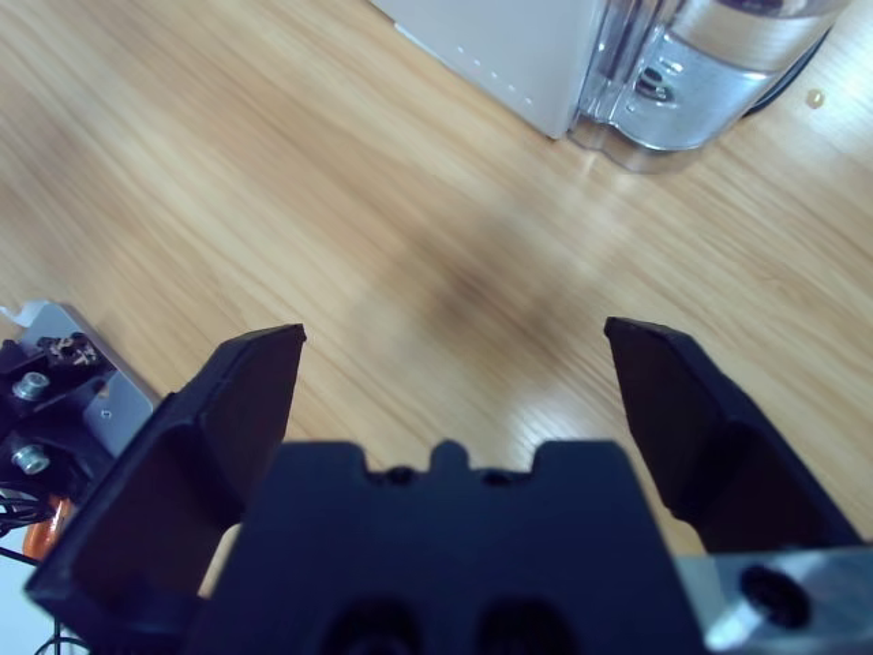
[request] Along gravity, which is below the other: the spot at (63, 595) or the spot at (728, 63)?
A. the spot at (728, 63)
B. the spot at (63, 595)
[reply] A.
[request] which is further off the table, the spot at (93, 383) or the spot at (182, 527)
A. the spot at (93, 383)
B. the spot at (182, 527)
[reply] B.
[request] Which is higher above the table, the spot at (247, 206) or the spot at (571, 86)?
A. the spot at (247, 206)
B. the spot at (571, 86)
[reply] B.
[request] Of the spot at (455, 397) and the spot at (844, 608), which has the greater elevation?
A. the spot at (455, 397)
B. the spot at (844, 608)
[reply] B.
